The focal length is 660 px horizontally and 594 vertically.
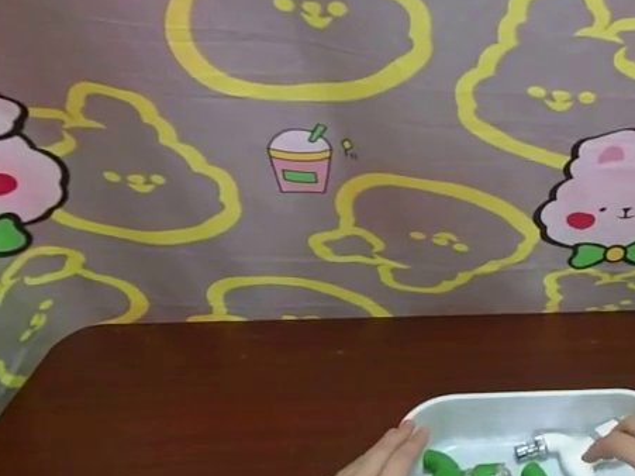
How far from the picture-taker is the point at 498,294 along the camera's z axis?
0.732m

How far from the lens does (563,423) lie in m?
0.590

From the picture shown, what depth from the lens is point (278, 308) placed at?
81.8 cm

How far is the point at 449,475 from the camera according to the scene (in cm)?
56.3

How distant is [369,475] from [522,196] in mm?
314

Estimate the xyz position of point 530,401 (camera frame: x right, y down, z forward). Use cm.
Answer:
(19.1, 17.0, 59.3)

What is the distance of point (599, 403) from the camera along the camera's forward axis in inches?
22.44

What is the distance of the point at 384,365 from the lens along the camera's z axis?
0.726 m

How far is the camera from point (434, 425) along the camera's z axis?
588 millimetres

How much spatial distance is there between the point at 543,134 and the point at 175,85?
0.310 m

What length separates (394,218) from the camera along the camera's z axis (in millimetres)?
684

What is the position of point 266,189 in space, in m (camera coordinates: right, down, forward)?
(-0.045, -0.051, 0.692)

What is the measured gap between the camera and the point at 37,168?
0.732 m

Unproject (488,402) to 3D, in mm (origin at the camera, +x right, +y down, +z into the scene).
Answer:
(151, 169, 595)

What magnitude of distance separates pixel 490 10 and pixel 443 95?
3.43 inches

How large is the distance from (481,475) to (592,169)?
31.8 cm
